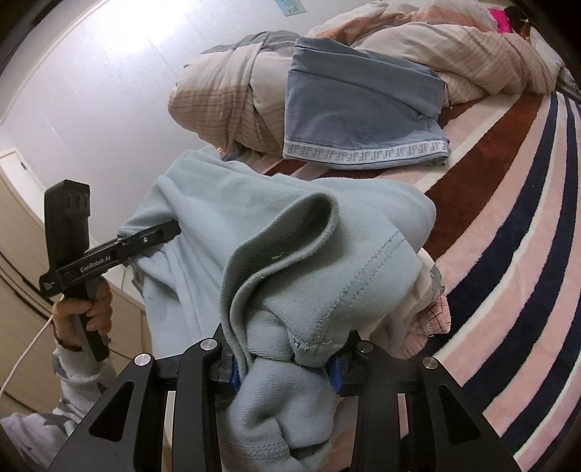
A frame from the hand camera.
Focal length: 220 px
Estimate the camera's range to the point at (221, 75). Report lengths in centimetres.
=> 33.3 cm.
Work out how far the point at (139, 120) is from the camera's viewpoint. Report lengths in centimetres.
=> 138.8 cm.
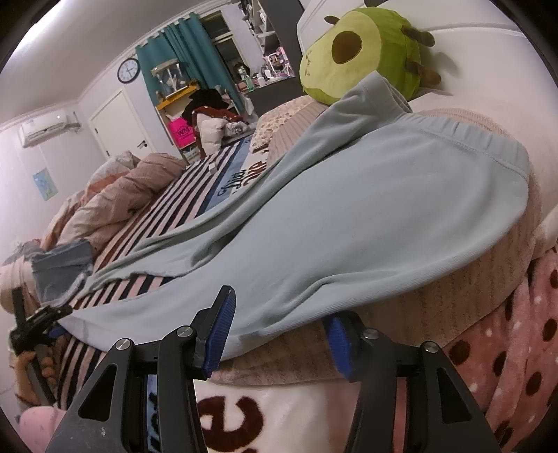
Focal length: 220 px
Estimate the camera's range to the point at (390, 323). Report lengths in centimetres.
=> 11.1 cm.
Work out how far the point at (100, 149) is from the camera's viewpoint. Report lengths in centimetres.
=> 256.0 cm.
